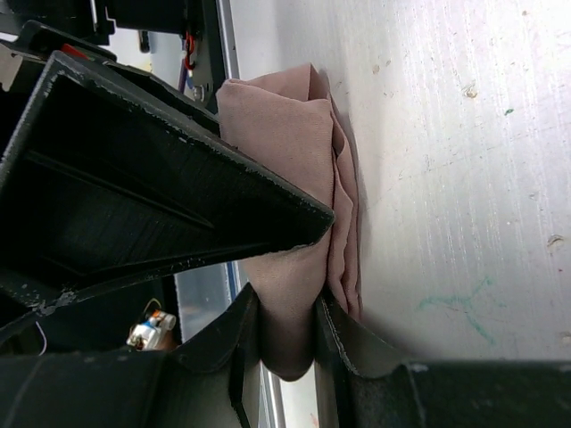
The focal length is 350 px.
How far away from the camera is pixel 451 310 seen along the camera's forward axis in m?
0.09

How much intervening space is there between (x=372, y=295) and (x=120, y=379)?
9.5 centimetres

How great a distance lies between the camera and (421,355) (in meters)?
0.10

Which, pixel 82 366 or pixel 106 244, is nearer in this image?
pixel 82 366

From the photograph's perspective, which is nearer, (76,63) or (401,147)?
(76,63)

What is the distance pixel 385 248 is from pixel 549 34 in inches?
2.59

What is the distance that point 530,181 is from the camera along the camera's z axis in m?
0.07

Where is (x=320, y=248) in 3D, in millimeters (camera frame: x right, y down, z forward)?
(9, 9, 117)

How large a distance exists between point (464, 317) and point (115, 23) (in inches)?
11.92

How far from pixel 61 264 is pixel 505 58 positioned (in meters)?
0.12

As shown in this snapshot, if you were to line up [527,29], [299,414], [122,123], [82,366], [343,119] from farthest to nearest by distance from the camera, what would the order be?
[299,414], [343,119], [122,123], [527,29], [82,366]

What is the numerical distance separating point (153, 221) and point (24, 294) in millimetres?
39

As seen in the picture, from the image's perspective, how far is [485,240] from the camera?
77 millimetres

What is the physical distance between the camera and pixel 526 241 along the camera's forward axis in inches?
2.71

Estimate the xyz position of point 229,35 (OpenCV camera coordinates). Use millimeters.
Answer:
(-43, -127, 240)

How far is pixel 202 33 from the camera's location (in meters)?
0.26

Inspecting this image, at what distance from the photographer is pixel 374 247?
11.5 centimetres

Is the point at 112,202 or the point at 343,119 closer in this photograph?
the point at 112,202

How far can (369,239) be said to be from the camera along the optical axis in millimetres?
117

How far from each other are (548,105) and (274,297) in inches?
3.46

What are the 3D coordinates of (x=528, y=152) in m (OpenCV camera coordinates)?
(0.045, -0.013, 0.067)

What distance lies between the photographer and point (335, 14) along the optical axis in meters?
0.12

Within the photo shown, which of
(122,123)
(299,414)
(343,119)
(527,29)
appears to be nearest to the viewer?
(527,29)
